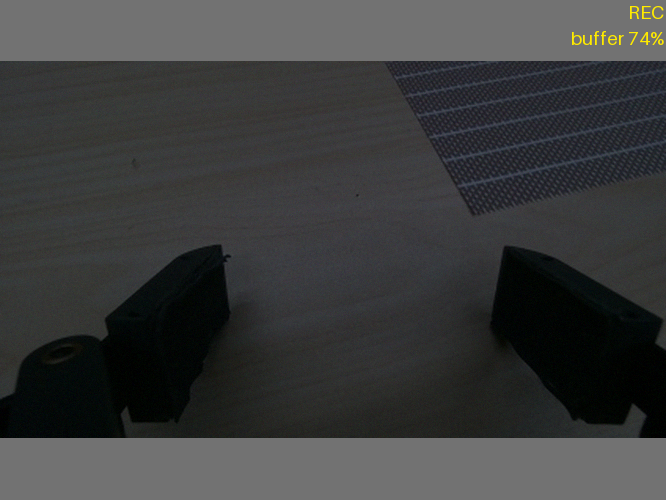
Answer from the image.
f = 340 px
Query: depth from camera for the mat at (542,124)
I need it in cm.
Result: 13.8
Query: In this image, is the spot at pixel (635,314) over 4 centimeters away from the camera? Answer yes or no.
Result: Yes
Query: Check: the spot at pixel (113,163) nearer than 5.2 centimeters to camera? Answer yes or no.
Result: No
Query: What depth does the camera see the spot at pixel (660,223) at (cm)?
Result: 11.6
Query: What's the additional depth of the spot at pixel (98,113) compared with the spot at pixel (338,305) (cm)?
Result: 4.0
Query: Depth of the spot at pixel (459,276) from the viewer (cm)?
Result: 10.7
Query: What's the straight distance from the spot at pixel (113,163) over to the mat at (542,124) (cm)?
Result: 17.0
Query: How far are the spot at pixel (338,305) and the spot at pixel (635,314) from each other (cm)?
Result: 6.7
